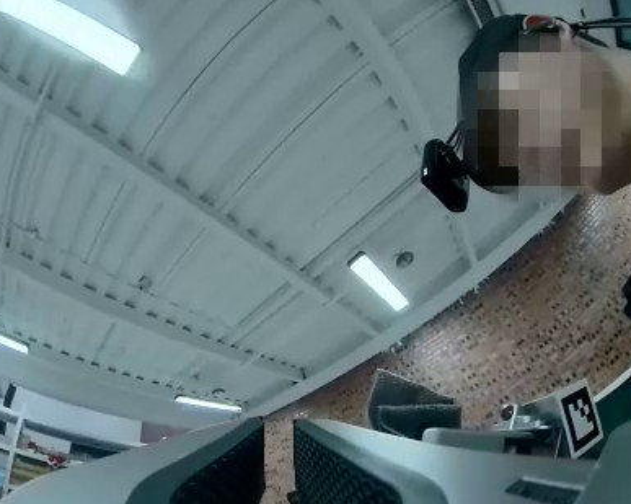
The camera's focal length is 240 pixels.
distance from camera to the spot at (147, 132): 5 ft
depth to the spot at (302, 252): 8 ft
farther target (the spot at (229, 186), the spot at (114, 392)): The spot at (114, 392)
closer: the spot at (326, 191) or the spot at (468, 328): The spot at (326, 191)
